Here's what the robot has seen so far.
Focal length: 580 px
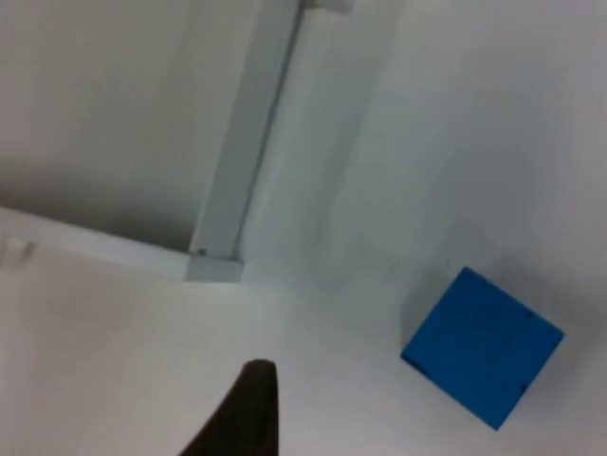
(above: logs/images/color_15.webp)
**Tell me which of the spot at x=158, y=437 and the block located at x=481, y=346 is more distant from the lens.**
the spot at x=158, y=437

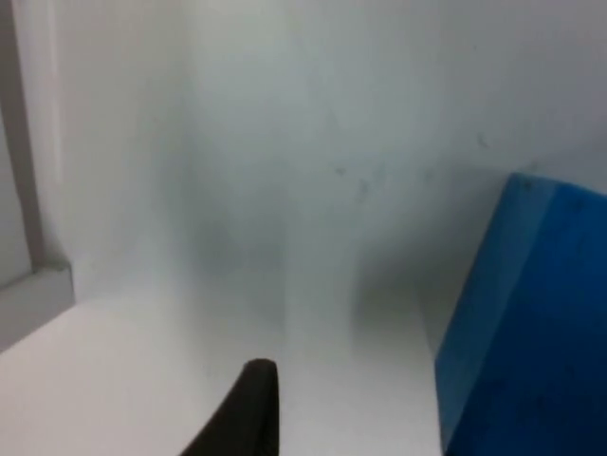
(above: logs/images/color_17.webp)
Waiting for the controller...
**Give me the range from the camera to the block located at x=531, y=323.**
about 93 mm

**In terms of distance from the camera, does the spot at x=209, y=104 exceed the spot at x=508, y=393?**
yes

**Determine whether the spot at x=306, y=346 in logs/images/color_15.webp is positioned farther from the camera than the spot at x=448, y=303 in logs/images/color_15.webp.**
yes

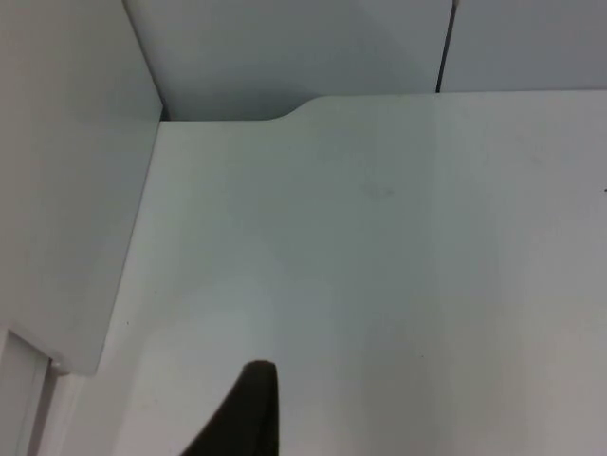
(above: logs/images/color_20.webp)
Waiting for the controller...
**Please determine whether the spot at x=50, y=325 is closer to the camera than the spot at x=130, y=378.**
yes

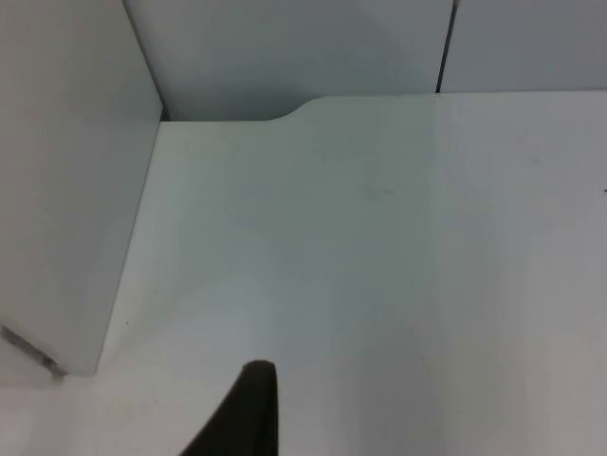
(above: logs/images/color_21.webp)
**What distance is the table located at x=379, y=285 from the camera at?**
about 447 mm

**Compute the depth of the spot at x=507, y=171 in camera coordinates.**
about 493 mm

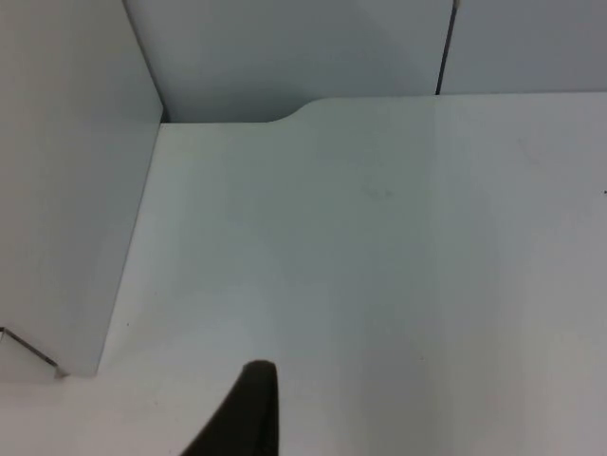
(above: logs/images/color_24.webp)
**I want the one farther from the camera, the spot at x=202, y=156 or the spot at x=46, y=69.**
the spot at x=202, y=156

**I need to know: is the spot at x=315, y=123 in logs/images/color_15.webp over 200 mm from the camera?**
yes

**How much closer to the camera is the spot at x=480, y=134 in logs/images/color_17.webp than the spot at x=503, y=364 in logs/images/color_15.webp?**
114 mm

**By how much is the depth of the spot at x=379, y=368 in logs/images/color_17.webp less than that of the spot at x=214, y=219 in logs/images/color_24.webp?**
350 mm

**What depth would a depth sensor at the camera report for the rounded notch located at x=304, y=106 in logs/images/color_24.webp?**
about 546 mm

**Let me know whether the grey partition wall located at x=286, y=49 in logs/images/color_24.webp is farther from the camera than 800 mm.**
no

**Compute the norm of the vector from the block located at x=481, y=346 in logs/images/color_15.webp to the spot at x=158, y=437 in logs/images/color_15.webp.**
about 172 mm

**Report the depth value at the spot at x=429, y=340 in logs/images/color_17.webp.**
about 137 mm

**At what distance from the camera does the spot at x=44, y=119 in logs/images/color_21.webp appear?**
about 345 mm

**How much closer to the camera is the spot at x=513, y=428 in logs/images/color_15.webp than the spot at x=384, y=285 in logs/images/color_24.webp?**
171 mm

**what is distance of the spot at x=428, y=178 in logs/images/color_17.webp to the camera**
about 132 mm

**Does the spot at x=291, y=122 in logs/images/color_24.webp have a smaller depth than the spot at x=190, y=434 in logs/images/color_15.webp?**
no

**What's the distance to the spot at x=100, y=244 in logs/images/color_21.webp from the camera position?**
about 426 mm

